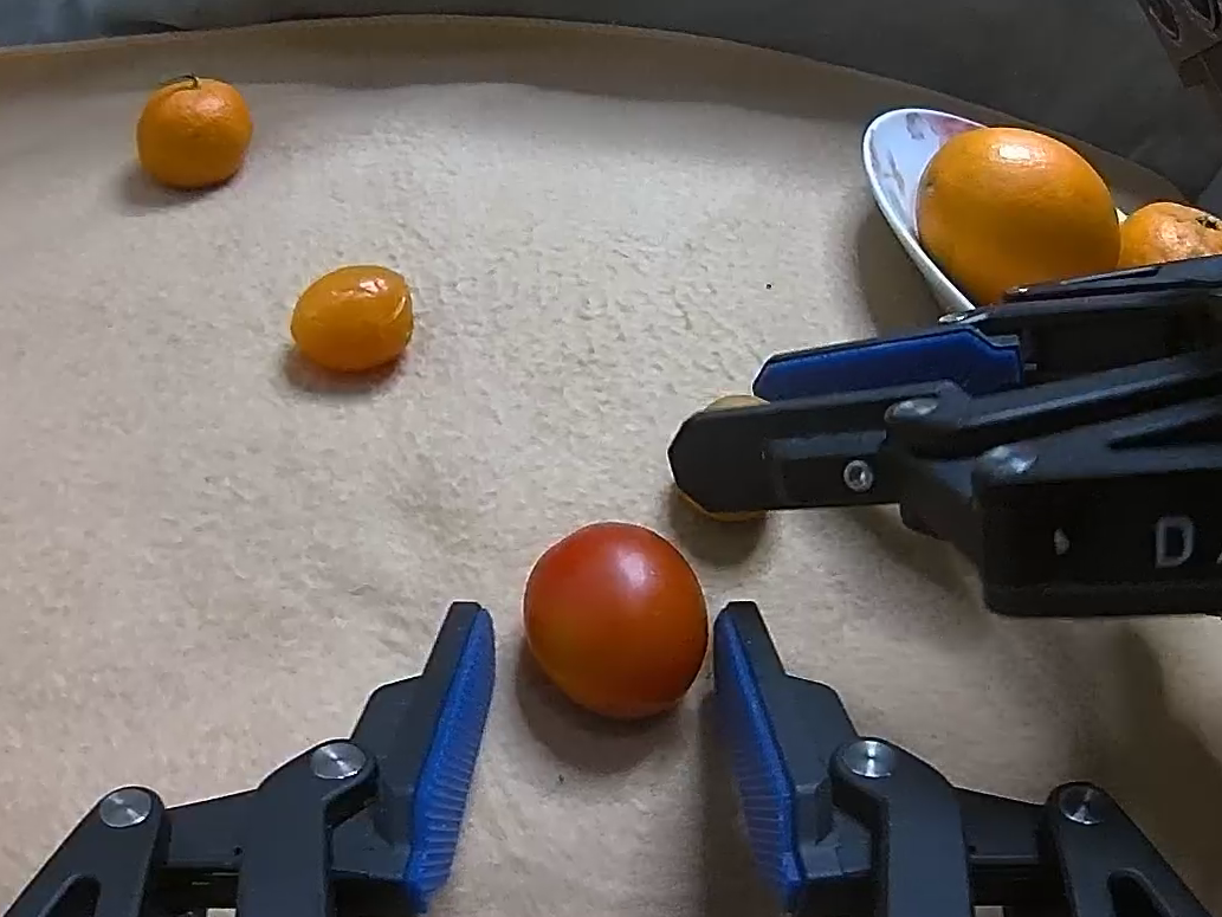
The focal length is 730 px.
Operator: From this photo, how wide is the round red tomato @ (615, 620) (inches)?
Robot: My estimate is 1.2 in.
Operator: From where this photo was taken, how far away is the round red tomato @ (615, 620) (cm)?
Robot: 10.9 cm or so.
